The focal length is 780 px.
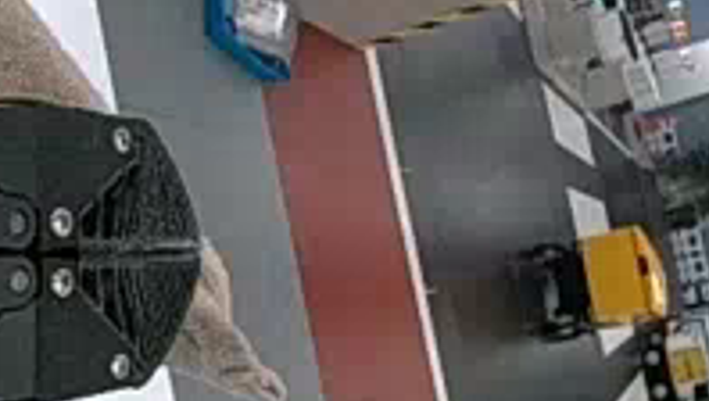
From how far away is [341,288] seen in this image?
2.531 meters

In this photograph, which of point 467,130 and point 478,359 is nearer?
point 478,359

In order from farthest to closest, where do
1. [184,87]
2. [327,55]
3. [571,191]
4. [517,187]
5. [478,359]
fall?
[571,191] → [517,187] → [478,359] → [327,55] → [184,87]

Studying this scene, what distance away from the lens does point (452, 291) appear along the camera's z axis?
343.4cm

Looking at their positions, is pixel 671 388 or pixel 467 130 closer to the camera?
pixel 467 130

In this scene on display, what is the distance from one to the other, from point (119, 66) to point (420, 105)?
2.025m

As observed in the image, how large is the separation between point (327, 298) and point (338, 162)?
1.766 ft

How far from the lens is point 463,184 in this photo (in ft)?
13.047

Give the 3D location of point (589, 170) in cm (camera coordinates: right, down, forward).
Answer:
(241.1, -31.4, 777.1)

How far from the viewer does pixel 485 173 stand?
4.403 meters

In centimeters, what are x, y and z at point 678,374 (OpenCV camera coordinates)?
(342.6, 183.6, 776.5)

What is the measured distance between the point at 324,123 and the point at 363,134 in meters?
0.305

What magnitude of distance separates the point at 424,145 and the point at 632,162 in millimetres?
9008

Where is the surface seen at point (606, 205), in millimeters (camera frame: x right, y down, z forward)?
(2820, 56, 8406)

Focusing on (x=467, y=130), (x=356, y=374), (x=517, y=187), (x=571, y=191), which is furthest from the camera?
(x=571, y=191)

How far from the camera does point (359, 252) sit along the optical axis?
2724 millimetres

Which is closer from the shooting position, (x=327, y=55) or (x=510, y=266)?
(x=327, y=55)

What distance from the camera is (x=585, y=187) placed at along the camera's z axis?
24.224 ft

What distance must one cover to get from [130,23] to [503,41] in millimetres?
4116

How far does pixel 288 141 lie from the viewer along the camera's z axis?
2.476m

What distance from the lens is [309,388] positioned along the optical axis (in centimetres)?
219.9

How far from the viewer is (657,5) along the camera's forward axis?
33.872 feet

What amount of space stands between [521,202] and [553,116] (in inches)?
78.44
